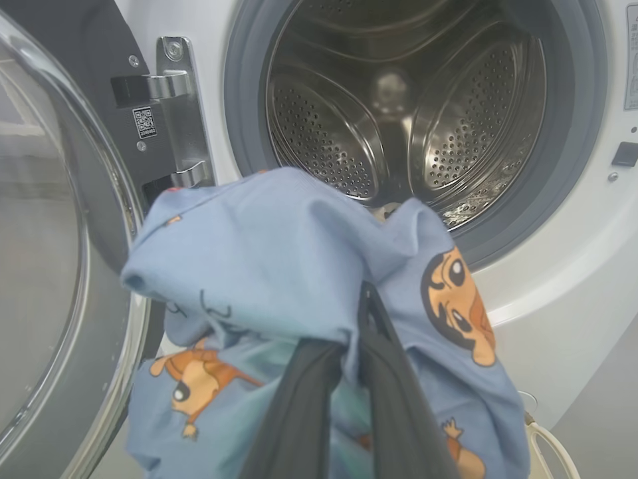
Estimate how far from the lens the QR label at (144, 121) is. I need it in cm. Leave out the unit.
24.2
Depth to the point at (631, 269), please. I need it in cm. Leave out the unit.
29.0
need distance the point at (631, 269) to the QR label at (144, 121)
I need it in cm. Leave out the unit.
46.1
